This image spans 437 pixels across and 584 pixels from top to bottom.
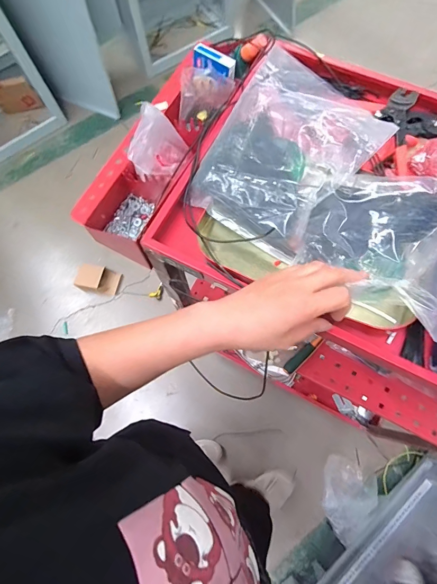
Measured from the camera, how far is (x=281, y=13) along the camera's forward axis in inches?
70.08

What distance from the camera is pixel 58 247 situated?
1.495 meters

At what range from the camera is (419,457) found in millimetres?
1196

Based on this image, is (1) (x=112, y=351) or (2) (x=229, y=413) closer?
(1) (x=112, y=351)

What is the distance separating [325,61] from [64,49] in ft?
5.181

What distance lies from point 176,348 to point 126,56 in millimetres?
1899

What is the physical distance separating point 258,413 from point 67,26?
1866mm

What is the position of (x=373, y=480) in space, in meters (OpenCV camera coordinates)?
(0.529, 0.643, 1.145)

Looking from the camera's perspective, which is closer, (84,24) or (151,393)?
(151,393)

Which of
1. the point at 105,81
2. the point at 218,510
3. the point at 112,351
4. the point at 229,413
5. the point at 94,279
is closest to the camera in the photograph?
the point at 218,510

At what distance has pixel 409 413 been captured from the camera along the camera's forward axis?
0.723 meters

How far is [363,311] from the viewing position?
1.520 feet

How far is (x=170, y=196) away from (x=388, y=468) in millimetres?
1250

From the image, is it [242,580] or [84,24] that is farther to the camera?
[84,24]

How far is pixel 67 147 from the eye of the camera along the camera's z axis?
167.8 cm

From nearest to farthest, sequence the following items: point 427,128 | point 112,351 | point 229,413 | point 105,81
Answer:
point 112,351 < point 427,128 < point 229,413 < point 105,81

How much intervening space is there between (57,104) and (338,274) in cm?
184.6

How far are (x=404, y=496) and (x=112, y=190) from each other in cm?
111.1

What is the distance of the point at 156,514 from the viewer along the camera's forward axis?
20.4cm

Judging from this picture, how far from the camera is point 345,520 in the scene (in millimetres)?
1132

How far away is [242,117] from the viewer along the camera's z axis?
478 mm

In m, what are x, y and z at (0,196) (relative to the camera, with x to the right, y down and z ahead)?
(-0.985, -0.431, 1.513)

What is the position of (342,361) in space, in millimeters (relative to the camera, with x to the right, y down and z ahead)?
(273, 153, 737)
